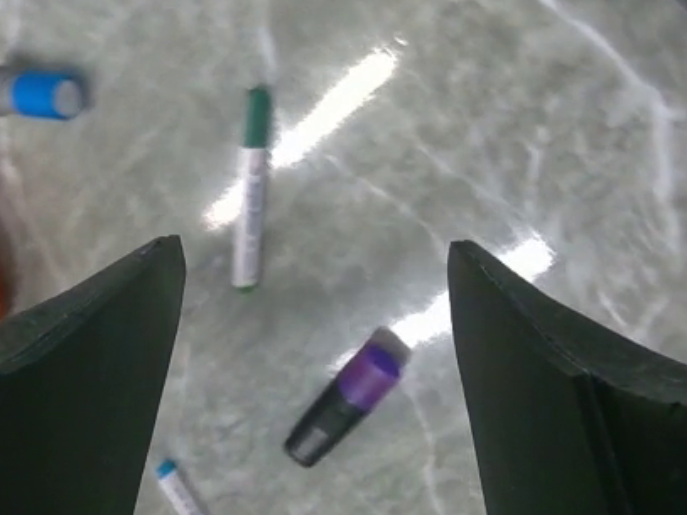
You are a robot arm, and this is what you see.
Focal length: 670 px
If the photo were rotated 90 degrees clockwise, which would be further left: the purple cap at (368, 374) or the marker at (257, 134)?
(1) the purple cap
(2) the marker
1
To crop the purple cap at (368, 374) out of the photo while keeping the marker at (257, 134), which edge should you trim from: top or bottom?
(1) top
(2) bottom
2
